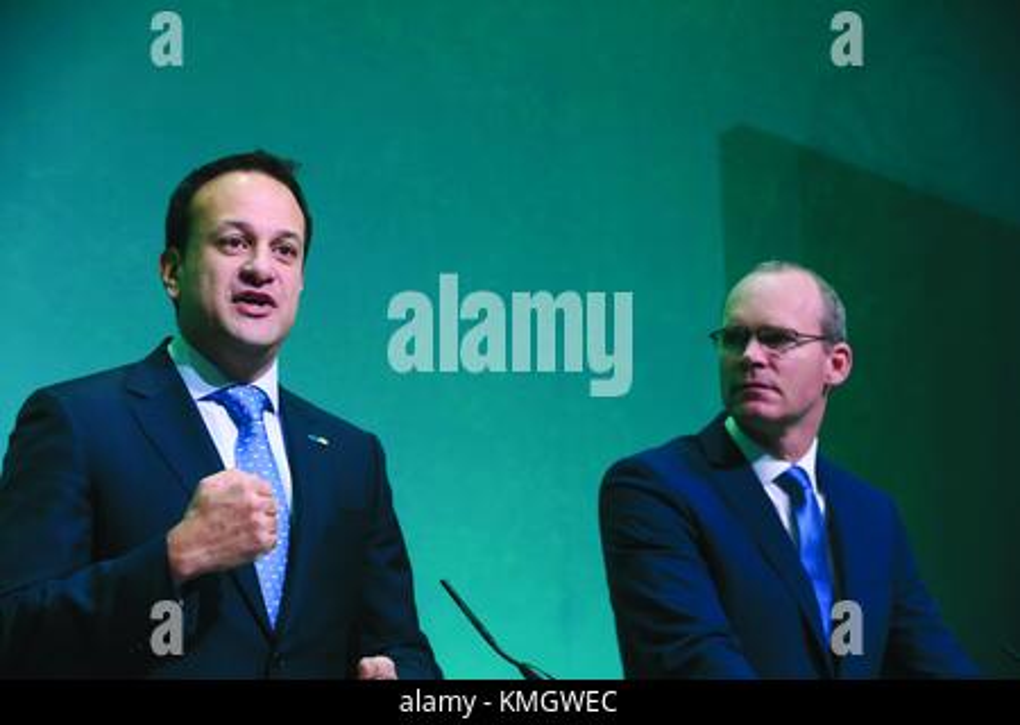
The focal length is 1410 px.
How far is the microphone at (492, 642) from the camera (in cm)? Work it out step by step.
Opposite edges: (439, 581), (547, 680)
Actual size parallel to the image plane ≈ 32.5 cm
Size in the image = sqrt((547 - 439)^2 + (680 - 581)^2) = 147 px
Depth = focal length * actual size / size in the image = 1410 * 32.5 / 147 = 311.7 cm
